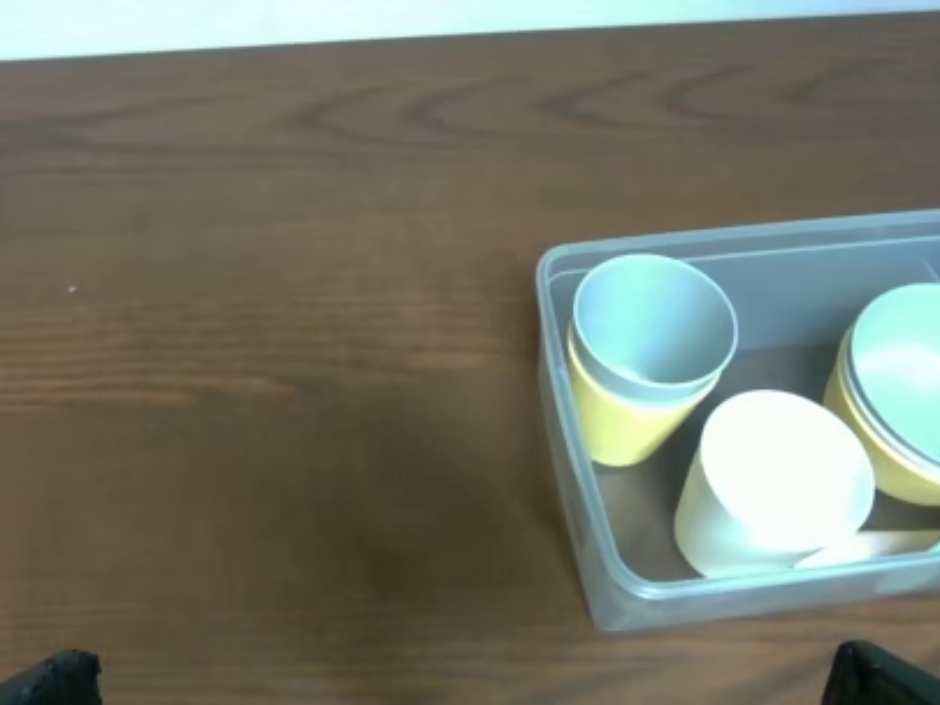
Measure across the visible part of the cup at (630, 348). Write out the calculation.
Real size ≈ 7.4 cm
Endpoints: (576, 297), (692, 407)
Size in the image = sqrt((692 - 576)^2 + (407 - 297)^2) = 160 px
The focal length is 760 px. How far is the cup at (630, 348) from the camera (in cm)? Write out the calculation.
Depth = focal length * real size / size in the image = 760 * 7.4 / 160 = 35.1 cm
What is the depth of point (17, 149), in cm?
56.1
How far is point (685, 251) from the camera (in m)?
0.390
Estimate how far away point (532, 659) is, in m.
0.373
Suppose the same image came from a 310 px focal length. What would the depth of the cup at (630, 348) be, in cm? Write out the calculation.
Depth = focal length * real size / size in the image = 310 * 7.4 / 160 = 14.3 cm
